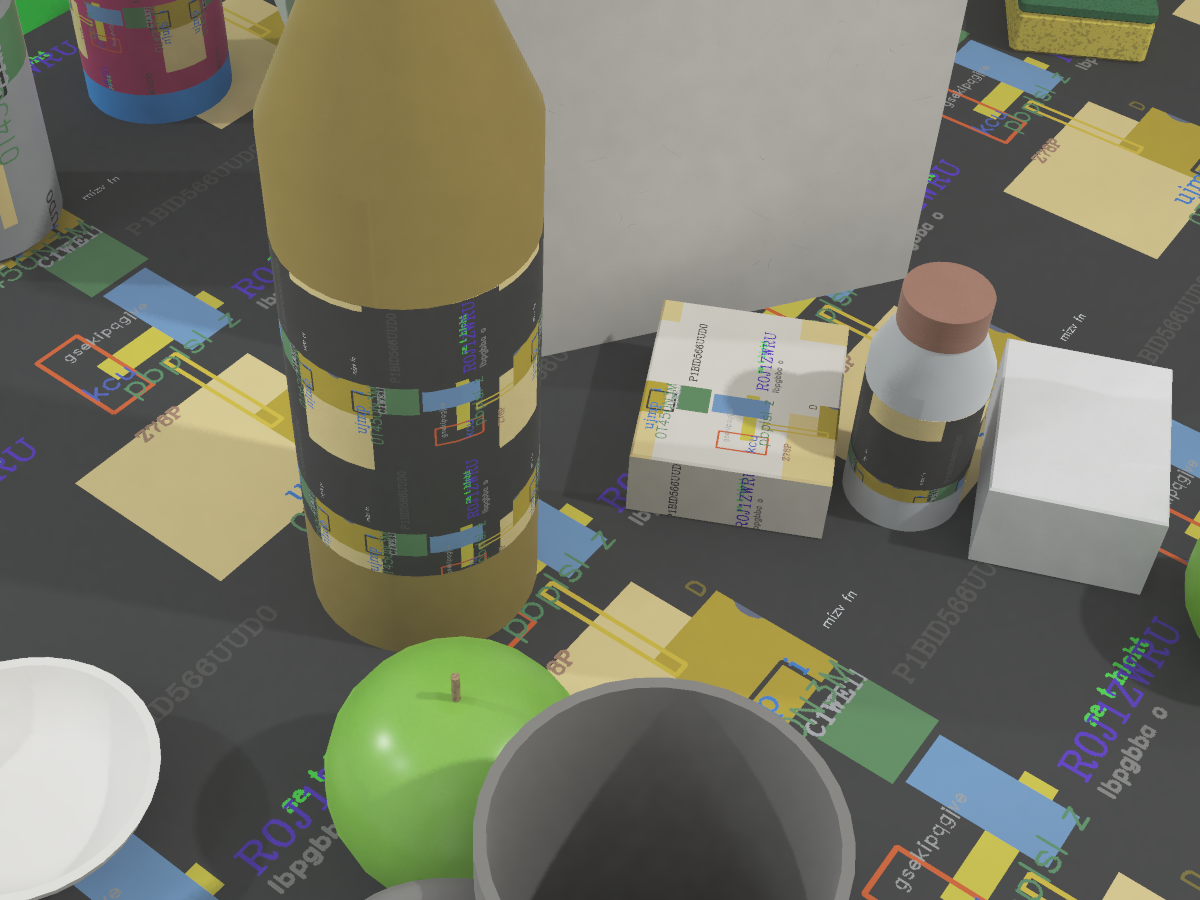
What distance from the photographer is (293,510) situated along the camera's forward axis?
0.597 meters

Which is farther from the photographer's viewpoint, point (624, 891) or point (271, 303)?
point (271, 303)

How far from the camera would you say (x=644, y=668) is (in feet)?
1.825

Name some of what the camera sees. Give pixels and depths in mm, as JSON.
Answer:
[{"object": "bottle", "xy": [923, 400], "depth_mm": 555}]

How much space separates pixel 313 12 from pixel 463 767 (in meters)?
0.196

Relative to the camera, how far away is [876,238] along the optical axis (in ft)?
2.206

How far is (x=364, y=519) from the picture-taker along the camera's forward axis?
512 millimetres

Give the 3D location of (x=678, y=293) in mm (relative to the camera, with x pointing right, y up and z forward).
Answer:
(30, 60, 656)

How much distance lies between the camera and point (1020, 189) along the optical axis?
73.8 cm

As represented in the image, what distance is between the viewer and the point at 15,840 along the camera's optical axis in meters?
0.500

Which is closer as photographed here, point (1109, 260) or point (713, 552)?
point (713, 552)

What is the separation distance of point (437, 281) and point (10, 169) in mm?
283

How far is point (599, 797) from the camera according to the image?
0.448m

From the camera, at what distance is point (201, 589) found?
1.875 feet

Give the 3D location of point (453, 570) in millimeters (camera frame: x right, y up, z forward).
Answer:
(-45, -37, 529)

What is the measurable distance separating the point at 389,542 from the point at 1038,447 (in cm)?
22.3

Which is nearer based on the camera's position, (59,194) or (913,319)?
(913,319)

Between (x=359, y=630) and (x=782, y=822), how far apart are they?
180 mm
